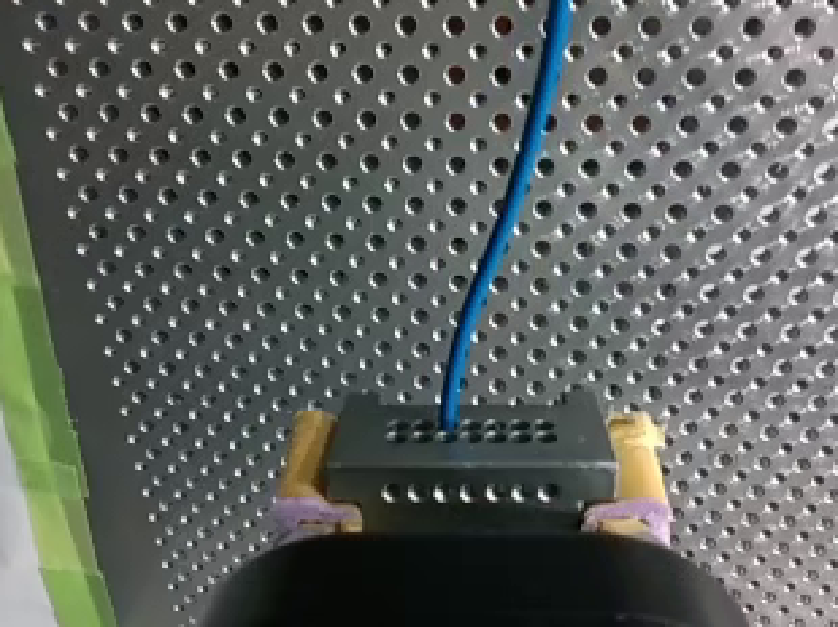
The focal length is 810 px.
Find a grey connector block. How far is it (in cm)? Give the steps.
Position in the image: (509, 474)
Endpoints: (328, 462), (614, 462)
Size in the image = 614 − 328 = 286 px
True size ≈ 4.0 cm
Distance from the camera = focal length × true size ÷ size in the image = 810 × 4.0 ÷ 286 = 11.3 cm
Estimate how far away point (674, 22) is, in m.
0.330
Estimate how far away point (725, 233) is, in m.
0.371
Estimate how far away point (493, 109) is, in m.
0.355
